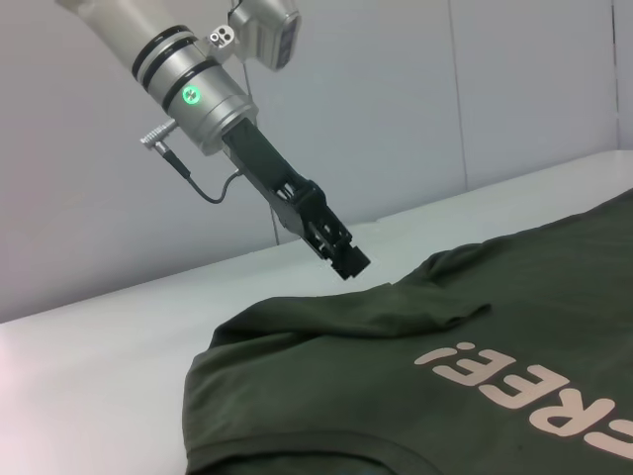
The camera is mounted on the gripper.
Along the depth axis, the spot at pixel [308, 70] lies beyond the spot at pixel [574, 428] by 589 millimetres.
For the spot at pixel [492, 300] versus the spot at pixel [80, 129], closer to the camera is the spot at pixel [492, 300].
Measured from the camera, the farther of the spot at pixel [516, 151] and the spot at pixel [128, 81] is the spot at pixel [516, 151].
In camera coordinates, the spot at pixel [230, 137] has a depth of 423 millimetres.
